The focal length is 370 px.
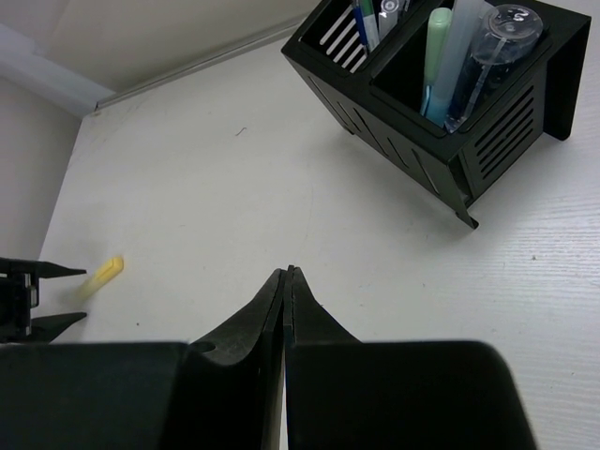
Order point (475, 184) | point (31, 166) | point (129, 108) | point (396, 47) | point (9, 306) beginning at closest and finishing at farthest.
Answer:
1. point (396, 47)
2. point (475, 184)
3. point (9, 306)
4. point (129, 108)
5. point (31, 166)

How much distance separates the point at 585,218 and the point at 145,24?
651 mm

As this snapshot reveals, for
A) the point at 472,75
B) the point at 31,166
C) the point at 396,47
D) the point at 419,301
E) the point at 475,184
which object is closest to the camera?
the point at 472,75

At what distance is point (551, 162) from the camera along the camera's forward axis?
0.984 feet

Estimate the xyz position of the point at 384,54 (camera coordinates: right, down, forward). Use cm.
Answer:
(5.8, -12.2, 26.0)

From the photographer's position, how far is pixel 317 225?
39.9cm

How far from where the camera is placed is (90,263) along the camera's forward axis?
60.7 cm

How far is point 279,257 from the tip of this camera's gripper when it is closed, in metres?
0.264

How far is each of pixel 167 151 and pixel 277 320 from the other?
55.9cm

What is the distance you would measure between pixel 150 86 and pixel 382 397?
770 mm

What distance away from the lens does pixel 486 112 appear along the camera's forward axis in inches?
8.17

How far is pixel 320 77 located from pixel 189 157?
0.326 meters

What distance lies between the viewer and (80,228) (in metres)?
0.660

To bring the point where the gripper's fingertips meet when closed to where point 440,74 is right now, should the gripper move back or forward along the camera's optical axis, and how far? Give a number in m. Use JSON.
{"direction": "forward", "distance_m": 0.093}

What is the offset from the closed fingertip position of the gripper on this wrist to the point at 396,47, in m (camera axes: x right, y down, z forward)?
(0.071, -0.145, 0.108)

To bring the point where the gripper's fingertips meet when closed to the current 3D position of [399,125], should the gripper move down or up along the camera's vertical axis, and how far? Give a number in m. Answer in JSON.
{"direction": "up", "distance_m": 0.084}

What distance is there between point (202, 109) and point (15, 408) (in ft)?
1.957

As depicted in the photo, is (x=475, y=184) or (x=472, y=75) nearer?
(x=472, y=75)

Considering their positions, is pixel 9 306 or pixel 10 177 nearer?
pixel 9 306

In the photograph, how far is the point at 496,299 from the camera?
29.1 cm

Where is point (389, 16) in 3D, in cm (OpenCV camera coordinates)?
(6.2, -15.0, 26.1)

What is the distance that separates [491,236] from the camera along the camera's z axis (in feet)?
1.005

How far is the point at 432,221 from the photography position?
0.336 m

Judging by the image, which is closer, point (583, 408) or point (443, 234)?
point (583, 408)

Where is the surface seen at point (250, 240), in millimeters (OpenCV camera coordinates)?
(-61, 15, 441)

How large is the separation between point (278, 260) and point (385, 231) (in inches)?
4.88

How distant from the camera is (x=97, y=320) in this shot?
0.551 metres
